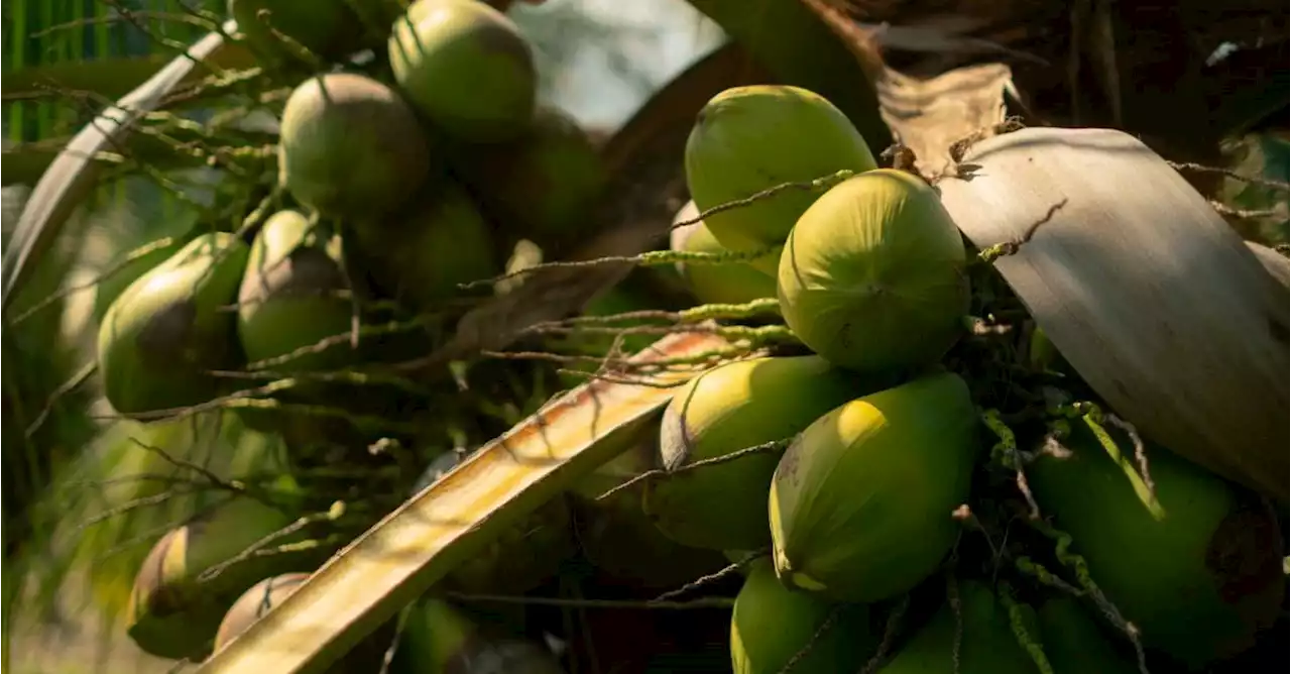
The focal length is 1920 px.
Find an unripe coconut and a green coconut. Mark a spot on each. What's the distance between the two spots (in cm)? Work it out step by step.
Unripe coconut: pixel (731, 430), depth ≈ 167.6 cm
Green coconut: pixel (1166, 543), depth ≈ 154.5 cm
Difference across the image ≈ 35.5 cm
Depth difference = 167.6 − 154.5 = 13.1 cm
Total distance = √(difference across the image² + depth difference²) = √(35.5² + 13.1²) = 37.8 cm
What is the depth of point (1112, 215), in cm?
158.9
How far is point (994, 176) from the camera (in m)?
1.685
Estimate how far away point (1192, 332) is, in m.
1.542
